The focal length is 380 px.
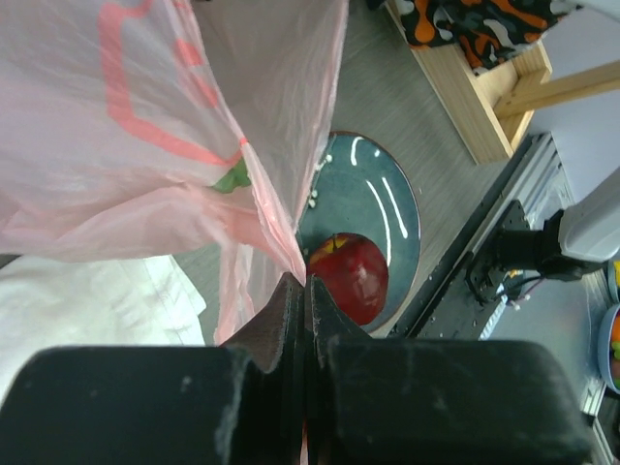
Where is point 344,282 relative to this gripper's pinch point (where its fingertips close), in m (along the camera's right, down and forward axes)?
(0.032, 0.023, 0.181)

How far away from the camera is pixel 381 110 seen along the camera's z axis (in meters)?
0.461

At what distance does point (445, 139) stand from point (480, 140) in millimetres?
55

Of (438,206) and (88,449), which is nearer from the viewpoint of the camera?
(88,449)

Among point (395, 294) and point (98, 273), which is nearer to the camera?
point (98, 273)

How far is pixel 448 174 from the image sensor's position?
21.27 inches

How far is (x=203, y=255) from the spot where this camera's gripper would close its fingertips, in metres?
0.196

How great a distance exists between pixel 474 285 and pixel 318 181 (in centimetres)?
31.5

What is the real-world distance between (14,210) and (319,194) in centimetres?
24.8

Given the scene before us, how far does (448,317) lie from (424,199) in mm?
167

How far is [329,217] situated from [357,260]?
76mm

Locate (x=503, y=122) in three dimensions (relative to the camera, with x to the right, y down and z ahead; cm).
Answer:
(30.3, -17.7, 59.5)

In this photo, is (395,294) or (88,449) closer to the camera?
(88,449)

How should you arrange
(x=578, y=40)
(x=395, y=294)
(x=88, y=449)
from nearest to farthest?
(x=88, y=449)
(x=395, y=294)
(x=578, y=40)

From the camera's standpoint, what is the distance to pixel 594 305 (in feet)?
2.796

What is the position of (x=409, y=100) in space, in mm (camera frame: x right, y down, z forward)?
(128, -175, 494)

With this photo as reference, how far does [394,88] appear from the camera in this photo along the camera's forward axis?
47.8cm

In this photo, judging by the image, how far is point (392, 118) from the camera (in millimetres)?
474

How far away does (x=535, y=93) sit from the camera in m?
0.577

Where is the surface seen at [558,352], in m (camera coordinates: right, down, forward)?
(0.482, 0.229, 0.733)

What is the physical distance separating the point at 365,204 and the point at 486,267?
0.883 ft

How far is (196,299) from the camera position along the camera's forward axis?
0.310 m

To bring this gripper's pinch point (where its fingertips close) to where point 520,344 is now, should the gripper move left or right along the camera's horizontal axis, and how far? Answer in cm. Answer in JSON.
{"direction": "right", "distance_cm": 2.2}

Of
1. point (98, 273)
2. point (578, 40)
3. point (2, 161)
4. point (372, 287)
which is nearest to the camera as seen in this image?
point (2, 161)

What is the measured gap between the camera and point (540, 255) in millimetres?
529

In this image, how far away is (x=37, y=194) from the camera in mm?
232

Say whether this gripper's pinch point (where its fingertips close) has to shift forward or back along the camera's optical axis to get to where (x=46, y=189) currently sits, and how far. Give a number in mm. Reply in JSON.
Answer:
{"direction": "forward", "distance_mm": 82}
